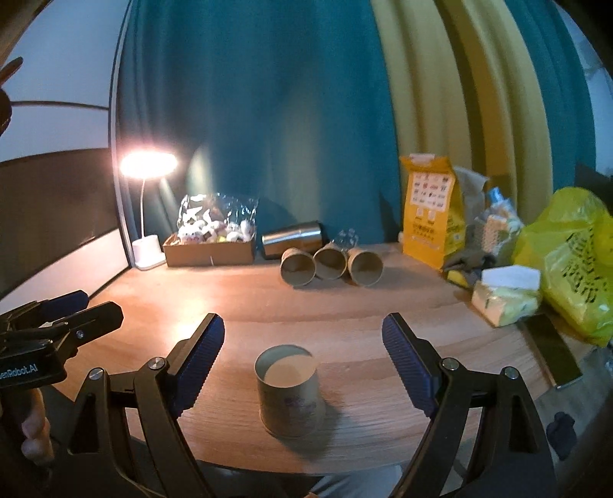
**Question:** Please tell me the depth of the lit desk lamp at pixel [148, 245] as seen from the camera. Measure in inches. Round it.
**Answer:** 24

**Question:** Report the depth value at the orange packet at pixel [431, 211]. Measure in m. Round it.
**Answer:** 0.49

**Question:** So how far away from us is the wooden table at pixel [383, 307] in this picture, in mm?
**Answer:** 397

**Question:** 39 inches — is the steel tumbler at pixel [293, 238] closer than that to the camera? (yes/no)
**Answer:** Yes.

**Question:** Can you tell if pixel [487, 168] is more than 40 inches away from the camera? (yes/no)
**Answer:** No.

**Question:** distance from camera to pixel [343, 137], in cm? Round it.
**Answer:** 60

